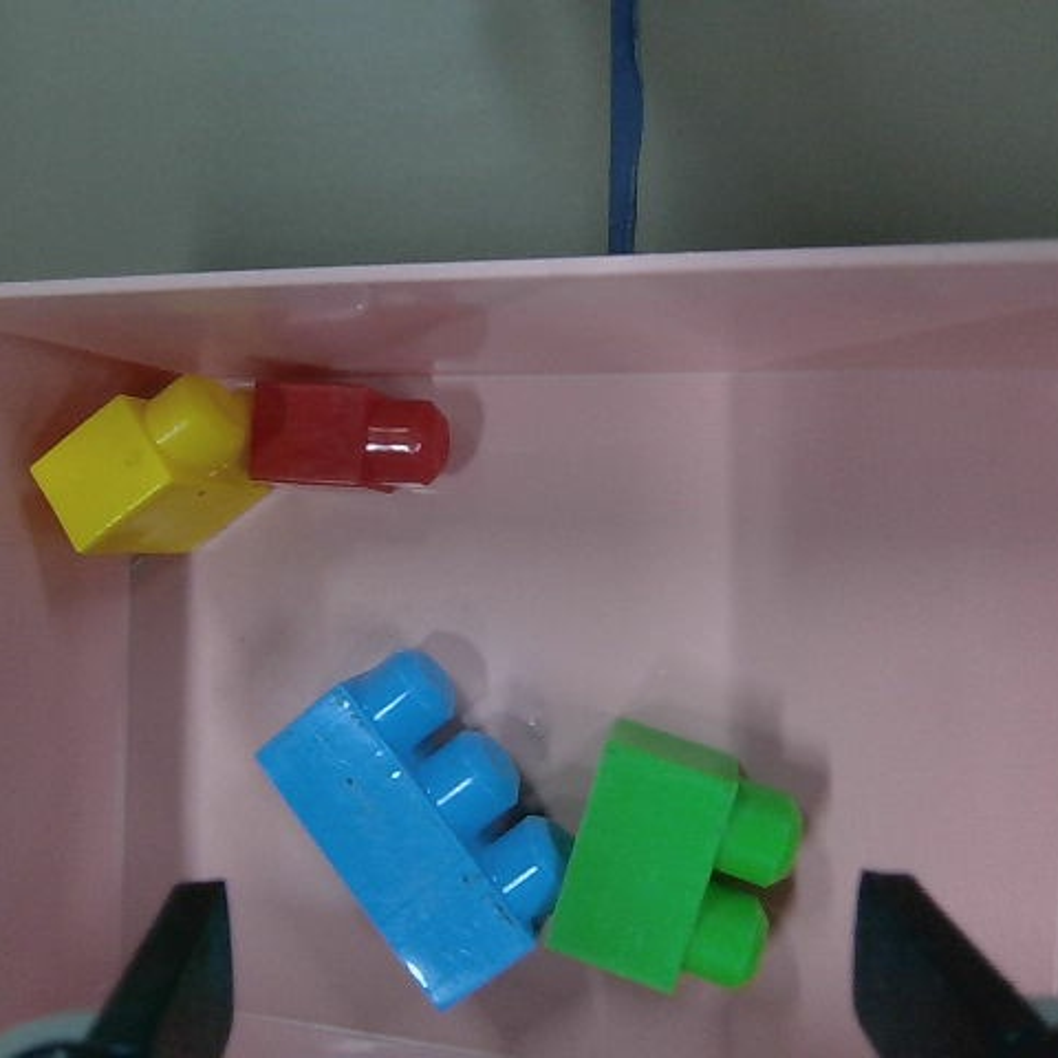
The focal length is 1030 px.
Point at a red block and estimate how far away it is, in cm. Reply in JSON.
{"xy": [316, 430], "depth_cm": 30.9}
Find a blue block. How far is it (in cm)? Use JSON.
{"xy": [404, 814], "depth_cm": 30.4}
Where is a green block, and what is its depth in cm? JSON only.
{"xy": [644, 909], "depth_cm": 28.7}
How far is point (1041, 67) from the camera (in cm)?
29.1
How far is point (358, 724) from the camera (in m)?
0.308
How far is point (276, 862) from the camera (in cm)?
35.3
